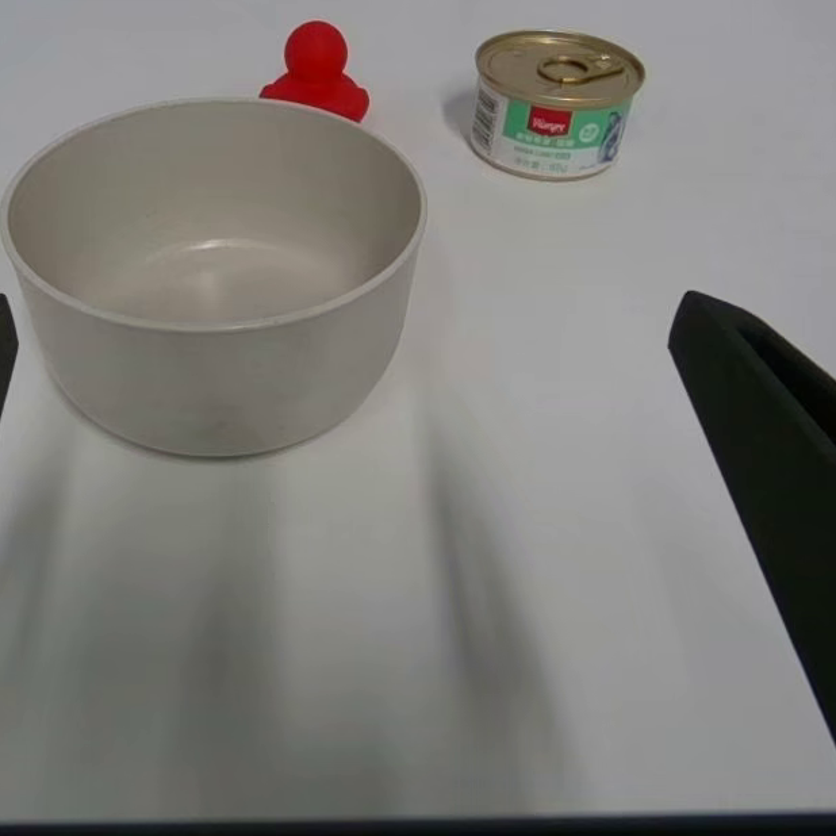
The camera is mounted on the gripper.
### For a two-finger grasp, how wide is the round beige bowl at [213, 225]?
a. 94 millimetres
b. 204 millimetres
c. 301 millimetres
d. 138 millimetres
a

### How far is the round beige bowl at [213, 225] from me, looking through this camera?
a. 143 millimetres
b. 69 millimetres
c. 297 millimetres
c

